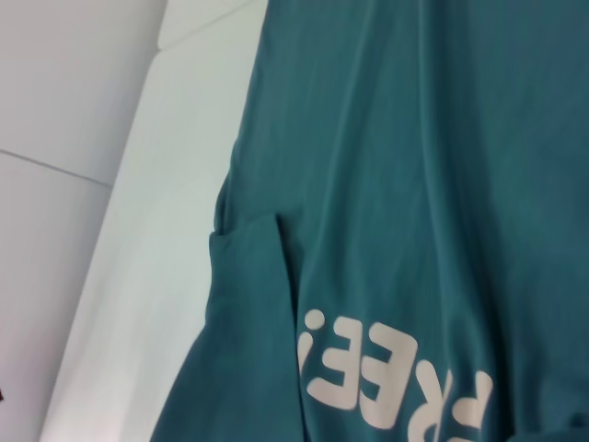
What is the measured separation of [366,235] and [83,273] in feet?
2.20

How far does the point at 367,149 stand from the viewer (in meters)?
0.38

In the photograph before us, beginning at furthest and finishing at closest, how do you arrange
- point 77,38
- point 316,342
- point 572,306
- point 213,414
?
point 77,38 → point 213,414 → point 316,342 → point 572,306

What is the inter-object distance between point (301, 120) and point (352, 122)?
0.241 ft

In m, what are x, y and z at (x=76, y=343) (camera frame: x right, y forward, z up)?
(-0.299, 0.754, -0.161)

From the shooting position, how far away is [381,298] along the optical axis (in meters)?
0.33

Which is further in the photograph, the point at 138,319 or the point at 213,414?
the point at 138,319

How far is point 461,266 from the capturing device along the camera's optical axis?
285 millimetres

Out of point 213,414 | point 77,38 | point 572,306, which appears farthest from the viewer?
point 77,38

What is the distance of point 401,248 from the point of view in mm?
332

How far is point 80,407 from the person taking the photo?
2.229ft

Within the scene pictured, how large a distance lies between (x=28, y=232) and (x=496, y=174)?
75.4cm

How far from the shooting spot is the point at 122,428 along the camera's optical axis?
1.885 feet

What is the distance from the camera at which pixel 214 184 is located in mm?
564

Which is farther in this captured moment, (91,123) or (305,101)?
(91,123)

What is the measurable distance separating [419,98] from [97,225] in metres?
0.69

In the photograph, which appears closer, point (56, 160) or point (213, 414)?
point (213, 414)

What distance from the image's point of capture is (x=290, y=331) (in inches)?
15.20

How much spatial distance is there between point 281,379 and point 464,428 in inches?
5.97

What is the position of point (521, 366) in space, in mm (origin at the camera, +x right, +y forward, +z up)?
(98, 250, -64)

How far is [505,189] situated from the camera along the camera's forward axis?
0.943 feet

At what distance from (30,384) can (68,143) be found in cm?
37.9

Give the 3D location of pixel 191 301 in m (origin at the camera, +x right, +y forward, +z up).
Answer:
(-0.103, 0.532, -0.074)
